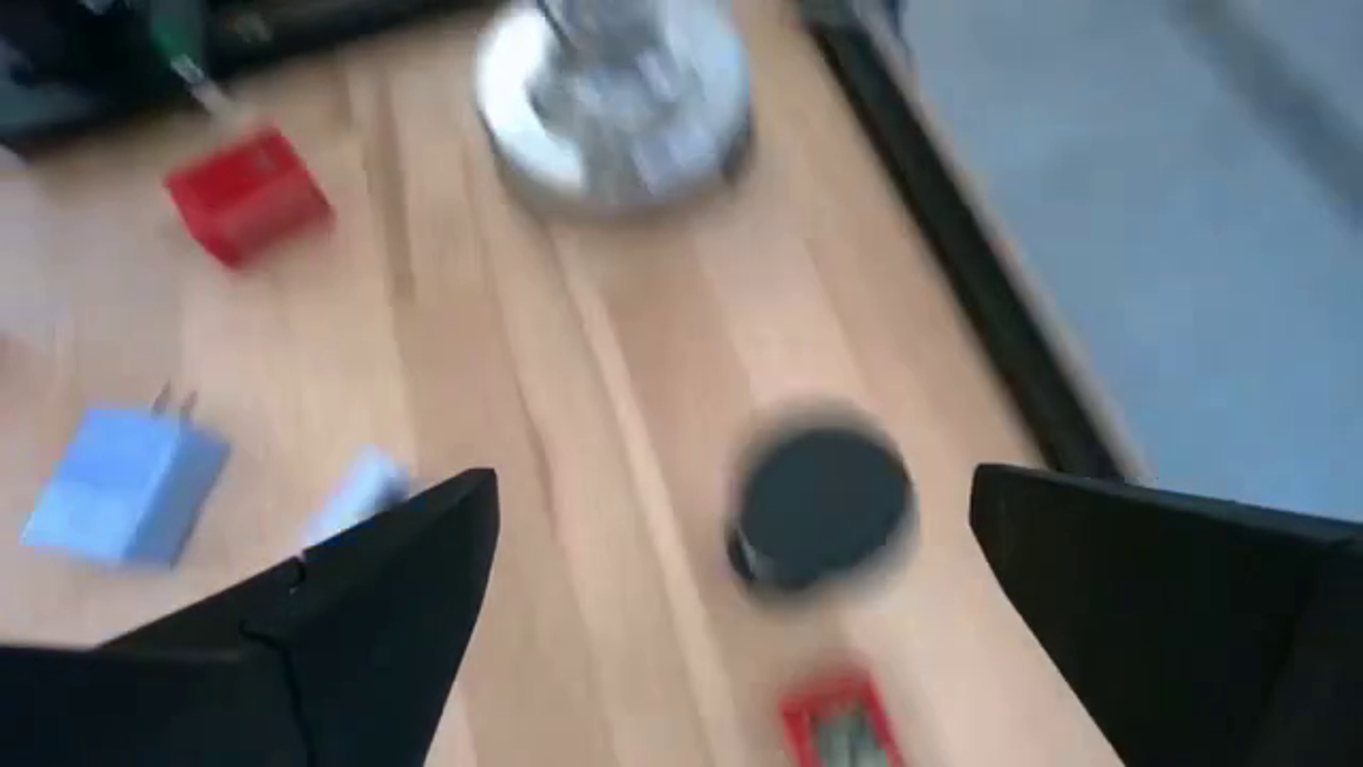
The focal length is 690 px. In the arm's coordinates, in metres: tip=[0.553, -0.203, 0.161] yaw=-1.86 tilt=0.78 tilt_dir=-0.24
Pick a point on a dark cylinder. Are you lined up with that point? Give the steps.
Dark cylinder: pixel (820, 508)
Where the gripper would land if lowered straight down: (729, 609)
Gap right in the picture ≈ 0.023 m
Gap up in the picture ≈ 0.015 m
Picture right, in the arm's axes = (cos(yaw), sin(yaw)) = (cos(-1.86), sin(-1.86)) = (-0.285, -0.958)
Picture up, in the arm's axes = (-sin(yaw), cos(yaw)) = (0.958, -0.285)
Move = gap right × picture right + gap up × picture up = 0.023 × (-0.285, -0.958) + 0.015 × (0.958, -0.285) = (0.008, -0.026) m
Target = tip + move = (0.553, -0.203) + (0.008, -0.026) = (0.561, -0.229) m
Distance to move = √(0.008² + (-0.026)²) = 0.027 m
Lined up (within 0.02 m)? 0.027 ≥ 0.02, so no
